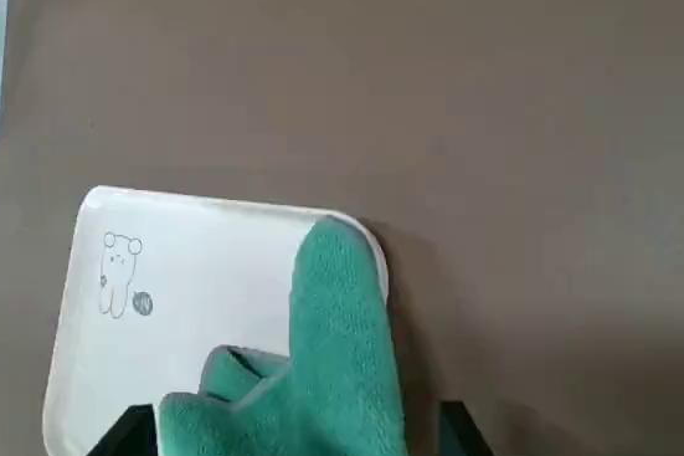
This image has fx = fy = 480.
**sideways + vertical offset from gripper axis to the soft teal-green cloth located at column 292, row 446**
left 0.6 cm and down 3.6 cm

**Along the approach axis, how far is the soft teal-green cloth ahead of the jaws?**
3.7 cm

